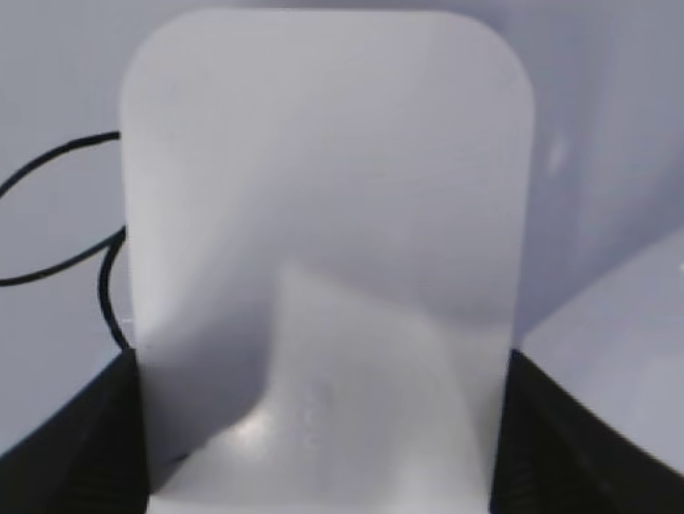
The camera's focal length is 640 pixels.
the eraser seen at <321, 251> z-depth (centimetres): 9.9
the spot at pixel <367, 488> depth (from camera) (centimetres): 11.2
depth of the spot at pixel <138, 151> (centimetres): 9.5
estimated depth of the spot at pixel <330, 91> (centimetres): 9.3
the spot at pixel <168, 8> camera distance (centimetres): 11.7
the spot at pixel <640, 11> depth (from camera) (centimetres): 11.8
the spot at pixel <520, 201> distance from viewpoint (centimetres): 9.8
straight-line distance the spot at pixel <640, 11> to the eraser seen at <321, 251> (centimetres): 7.4
